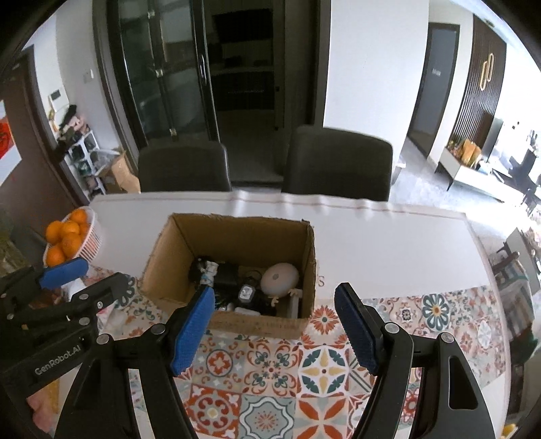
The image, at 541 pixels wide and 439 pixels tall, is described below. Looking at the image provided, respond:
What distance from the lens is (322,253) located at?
445mm

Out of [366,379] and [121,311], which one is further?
[121,311]

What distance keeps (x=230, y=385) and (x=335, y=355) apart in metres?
0.19

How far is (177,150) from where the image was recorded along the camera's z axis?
572mm

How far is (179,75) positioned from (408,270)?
158.9 centimetres

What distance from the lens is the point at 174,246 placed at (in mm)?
332

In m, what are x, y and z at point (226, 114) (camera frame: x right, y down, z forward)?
(-0.739, -1.827, 2.808)

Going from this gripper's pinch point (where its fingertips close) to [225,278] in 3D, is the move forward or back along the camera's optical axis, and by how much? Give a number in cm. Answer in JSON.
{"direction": "forward", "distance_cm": 23.2}

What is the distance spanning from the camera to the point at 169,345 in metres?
0.07

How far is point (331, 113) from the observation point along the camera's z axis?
1075 mm

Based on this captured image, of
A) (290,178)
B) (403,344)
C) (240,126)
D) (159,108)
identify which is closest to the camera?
(403,344)

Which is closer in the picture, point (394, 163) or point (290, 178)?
point (290, 178)

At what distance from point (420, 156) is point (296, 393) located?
3.09 meters

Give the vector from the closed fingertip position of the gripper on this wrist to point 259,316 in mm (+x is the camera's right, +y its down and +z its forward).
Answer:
(-17, 56, 88)

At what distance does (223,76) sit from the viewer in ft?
7.72

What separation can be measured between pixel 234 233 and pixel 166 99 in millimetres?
1434

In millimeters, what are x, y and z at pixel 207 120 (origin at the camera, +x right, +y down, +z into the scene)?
(-465, -787, 1262)

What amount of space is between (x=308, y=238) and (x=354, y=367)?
9.71 inches

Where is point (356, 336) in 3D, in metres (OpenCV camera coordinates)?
(0.038, 0.048, 0.082)

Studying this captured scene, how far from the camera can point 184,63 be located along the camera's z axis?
920 millimetres

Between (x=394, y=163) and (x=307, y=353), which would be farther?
(x=394, y=163)

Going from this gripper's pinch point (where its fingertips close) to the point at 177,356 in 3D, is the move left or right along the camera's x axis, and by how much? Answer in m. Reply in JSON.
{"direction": "left", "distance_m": 0.038}

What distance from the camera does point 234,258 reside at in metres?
0.40

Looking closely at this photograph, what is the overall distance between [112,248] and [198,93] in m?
1.18

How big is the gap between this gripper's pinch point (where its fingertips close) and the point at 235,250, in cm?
25.4

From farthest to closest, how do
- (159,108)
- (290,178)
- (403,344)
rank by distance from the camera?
1. (159,108)
2. (290,178)
3. (403,344)

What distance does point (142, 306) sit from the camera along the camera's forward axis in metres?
0.36
